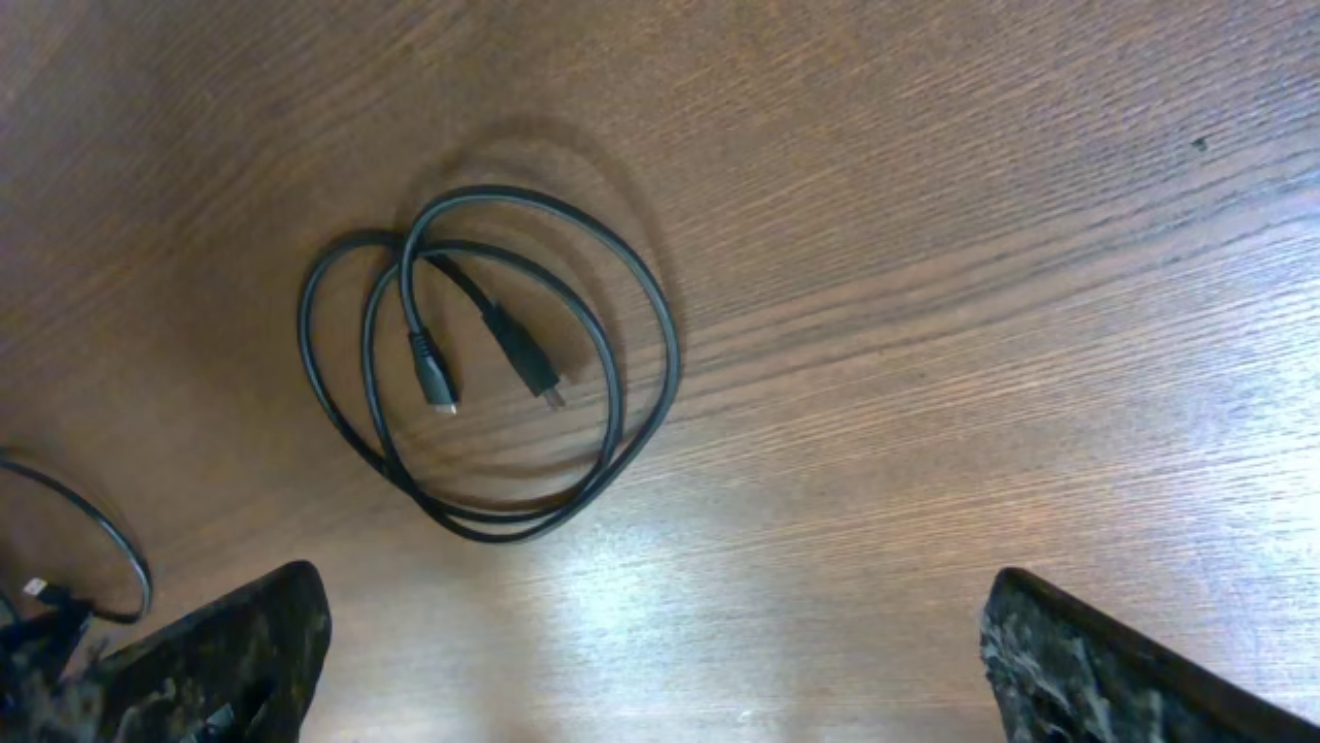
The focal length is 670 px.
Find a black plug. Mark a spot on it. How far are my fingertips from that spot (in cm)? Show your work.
Where the fingertips would meet: pixel (652, 614), depth ≈ 9.5 cm
Black plug: pixel (524, 353), depth ≈ 28.6 cm
Ahead = object depth - fingertip depth = 28.6 - 9.5 = 19.1 cm
Right of the fingertips ≈ -5.5 cm
Down from the fingertips ≈ -4.1 cm
Distance = sqrt(ahead^2 + right^2 + down^2) = sqrt(19.1^2 + (-5.5)^2 + (-4.1)^2) = 20.3 cm
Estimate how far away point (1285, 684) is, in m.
0.25
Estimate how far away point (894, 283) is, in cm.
23.2
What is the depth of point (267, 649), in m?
0.08
